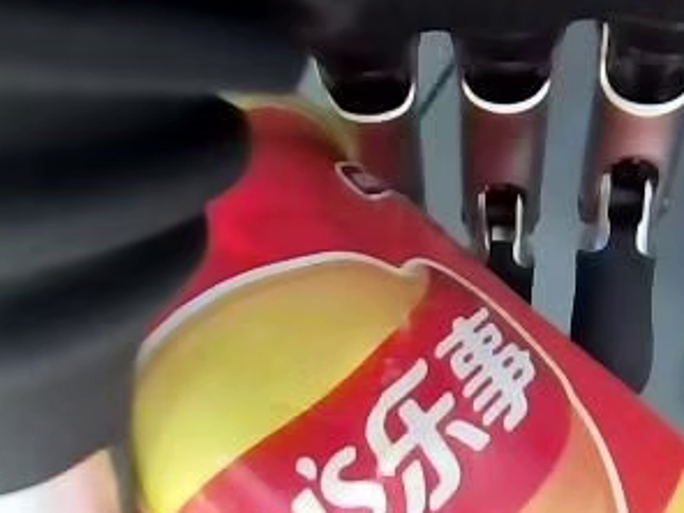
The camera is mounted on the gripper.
Range to the surface at (x=313, y=310)? Answer in meters.
Close to 0.098 meters.
Range to the surface at (x=421, y=444)? Answer in meters.
Close to 0.088 meters.
Range to the surface at (x=675, y=88)? Answer in meters.
Close to 0.108 meters.
Range to the surface at (x=167, y=315)? Answer in meters.
Close to 0.099 meters.
Range to the surface at (x=345, y=380)? Answer in meters.
Close to 0.092 meters.
Range to the surface at (x=544, y=387)? Answer in meters.
Close to 0.094 meters.
What distance separates the surface at (x=347, y=283) from the camera? Answer in meters.
Maybe 0.101 meters.
Any idea how far the surface at (x=167, y=315) is from the surface at (x=421, y=444)? Answer in meters.
It comes to 0.038 meters.
